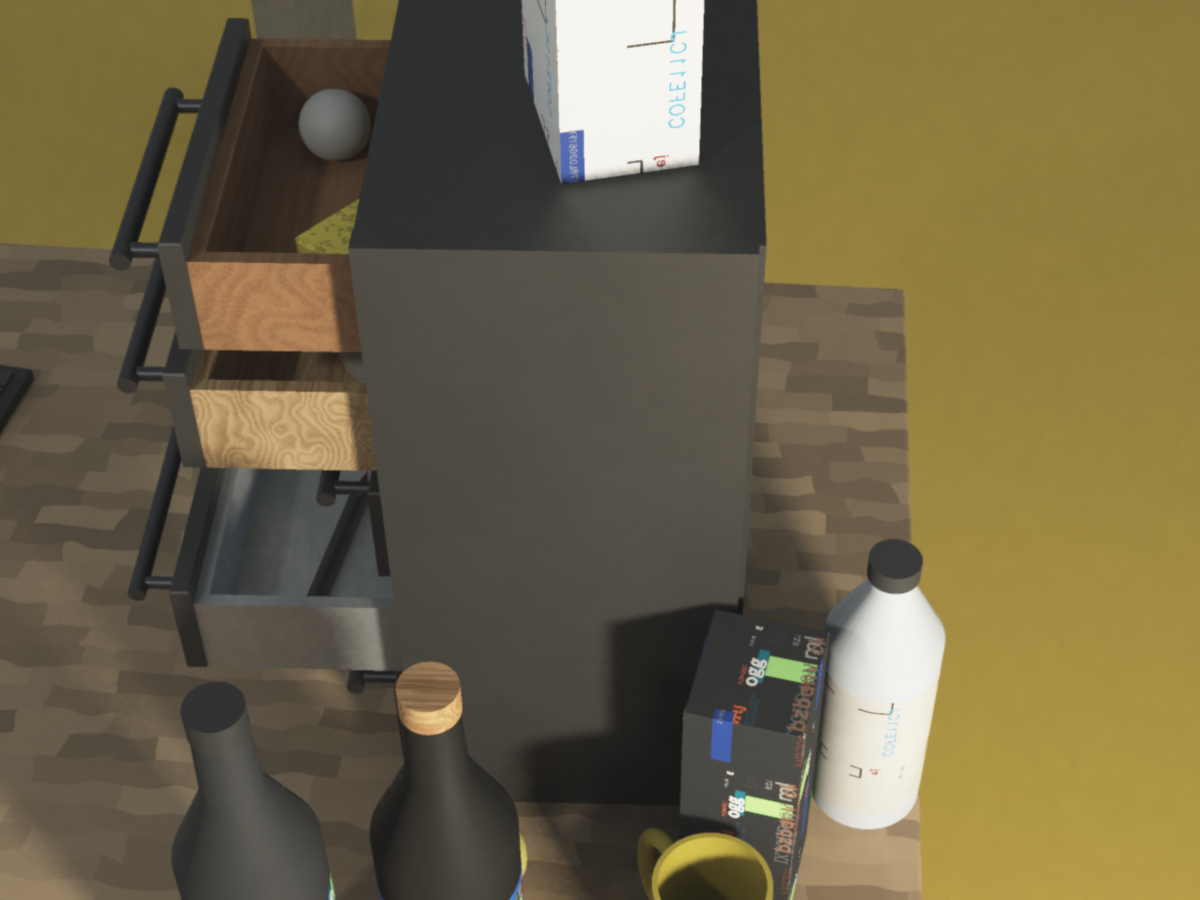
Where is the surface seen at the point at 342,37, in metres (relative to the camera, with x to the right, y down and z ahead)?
(-0.381, -0.611, 2.893)

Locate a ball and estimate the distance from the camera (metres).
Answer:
[334, 124], 1.071 metres

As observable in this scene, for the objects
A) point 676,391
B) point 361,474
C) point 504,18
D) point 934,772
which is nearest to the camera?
point 676,391

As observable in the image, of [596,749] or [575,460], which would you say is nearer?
[575,460]

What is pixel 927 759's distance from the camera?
2155 mm

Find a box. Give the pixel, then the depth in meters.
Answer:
[754, 738], 1.027 meters

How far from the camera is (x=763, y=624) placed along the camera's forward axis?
107.1 centimetres

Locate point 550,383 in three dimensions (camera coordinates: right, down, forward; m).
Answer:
(-0.025, -0.033, 0.970)

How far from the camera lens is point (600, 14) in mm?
884

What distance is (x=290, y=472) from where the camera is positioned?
128.9 centimetres

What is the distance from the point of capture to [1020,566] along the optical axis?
235.3cm

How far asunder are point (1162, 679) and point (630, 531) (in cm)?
135.7

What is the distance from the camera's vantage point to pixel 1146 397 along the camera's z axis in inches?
100.75

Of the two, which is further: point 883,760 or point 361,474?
point 361,474

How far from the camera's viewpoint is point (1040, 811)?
210.5 centimetres

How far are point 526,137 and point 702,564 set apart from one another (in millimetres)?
252

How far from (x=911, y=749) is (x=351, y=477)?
403 millimetres

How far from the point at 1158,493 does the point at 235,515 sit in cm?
153.5

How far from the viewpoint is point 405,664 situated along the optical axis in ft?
3.716
